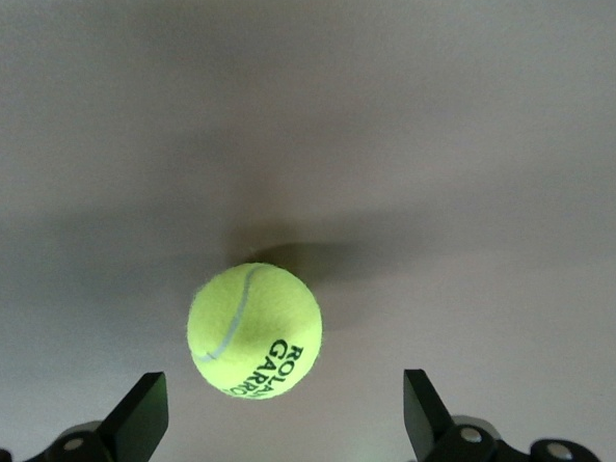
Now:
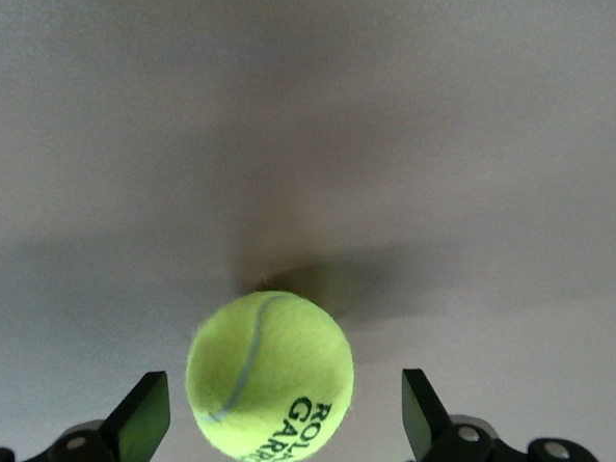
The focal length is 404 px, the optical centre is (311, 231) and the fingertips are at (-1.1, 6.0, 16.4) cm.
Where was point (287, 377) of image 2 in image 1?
[268, 324]
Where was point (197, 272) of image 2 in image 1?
[196, 248]
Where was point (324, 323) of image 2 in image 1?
[299, 286]
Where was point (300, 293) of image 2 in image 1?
[280, 264]
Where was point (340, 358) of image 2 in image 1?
[311, 313]
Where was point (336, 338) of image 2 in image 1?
[307, 298]
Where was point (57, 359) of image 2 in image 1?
[69, 326]
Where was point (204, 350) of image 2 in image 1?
[203, 304]
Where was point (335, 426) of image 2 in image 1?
[305, 367]
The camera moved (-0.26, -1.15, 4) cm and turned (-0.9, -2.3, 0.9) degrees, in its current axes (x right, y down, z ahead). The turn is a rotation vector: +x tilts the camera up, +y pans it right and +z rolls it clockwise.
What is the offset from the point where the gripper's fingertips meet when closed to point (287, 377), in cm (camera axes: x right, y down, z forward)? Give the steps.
In image 1: (268, 324)
Lens distortion: small
Without the rotation = (268, 324) rotated by (0.9, 2.3, -0.9) degrees = (286, 318)
Shift in y = 318 - 377 = -59 px
Pixels from centre = 318 - 231 = 87 px
Depth = (focal length * move down - pixels from centre * move ahead) / shift = (404 * (-1.15) - 87 * 4) / (-59) = (-464.6 - 348) / (-59) = -812.6 / (-59) = 13.8 cm
Right of the camera = (x - centre x) * depth / focal length = (287 - 311) * 13.8 / 404 = -0.8 cm
Down from the camera = (y - centre y) * depth / focal length = (377 - 231) * 13.8 / 404 = 5.0 cm
From the fingertips = (right, down, depth) - fingertips = (-0.8, 5.0, 13.8) - (-1.1, 6.0, 16.4) = (0.3, -1.0, -2.6) cm
Between the fingers? maybe
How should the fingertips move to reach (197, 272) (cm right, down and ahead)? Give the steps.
In image 1: (196, 248)
Lens distortion: small
Without the rotation = (196, 248) rotated by (0.9, 2.3, -0.9) degrees = (214, 243)
Shift in y = 243 - 272 = -29 px
Pixels from centre = 243 - 231 = 12 px
Depth = (focal length * move down - pixels from centre * move ahead) / shift = (404 * (-1.15) - 12 * 4) / (-29) = (-464.6 - 48) / (-29) = -512.6 / (-29) = 17.7 cm
Right of the camera = (x - centre x) * depth / focal length = (197 - 311) * 17.7 / 404 = -5.0 cm
Down from the camera = (y - centre y) * depth / focal length = (272 - 231) * 17.7 / 404 = 1.8 cm
From the fingertips = (right, down, depth) - fingertips = (-5.0, 1.8, 17.7) - (-1.1, 6.0, 16.4) = (-3.9, -4.2, 1.3) cm
Between the fingers? no
